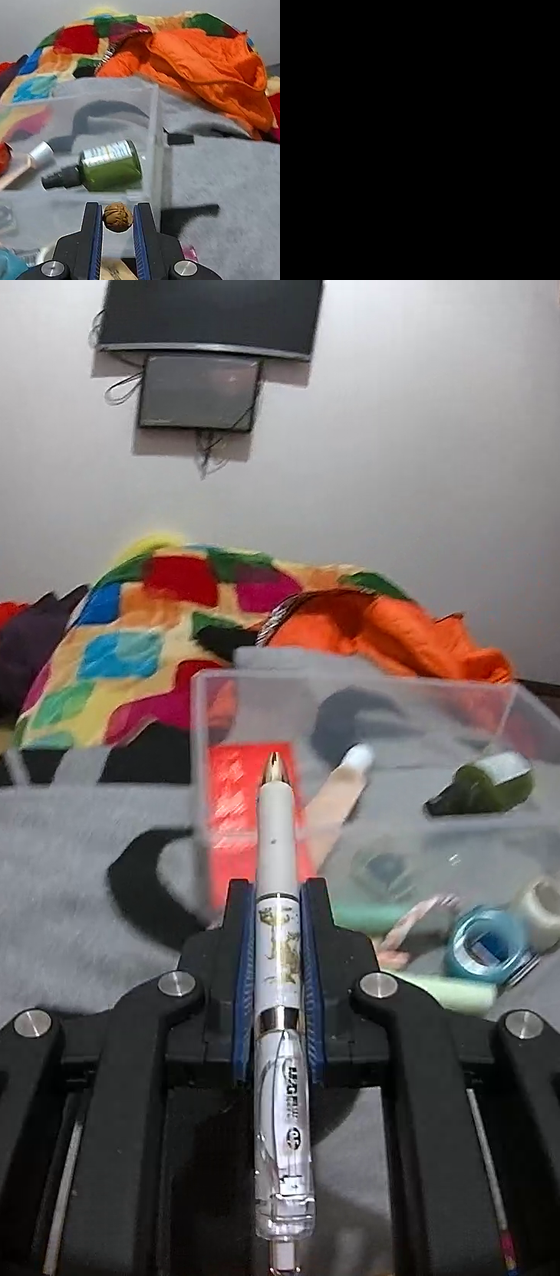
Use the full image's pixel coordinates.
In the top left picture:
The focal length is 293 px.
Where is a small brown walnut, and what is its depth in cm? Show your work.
Location: (118, 216)
Opposite edges: (117, 202), (117, 232)
Size in pixels = 232 - 202 = 30 px
Real size ≈ 1.3 cm
Depth = focal length · real size / size in pixels = 293 · 1.3 / 30 = 12.7 cm
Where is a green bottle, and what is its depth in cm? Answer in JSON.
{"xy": [107, 164], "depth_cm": 26.3}
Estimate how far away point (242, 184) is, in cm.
26.0
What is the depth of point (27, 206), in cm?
20.0
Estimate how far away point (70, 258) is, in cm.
8.4
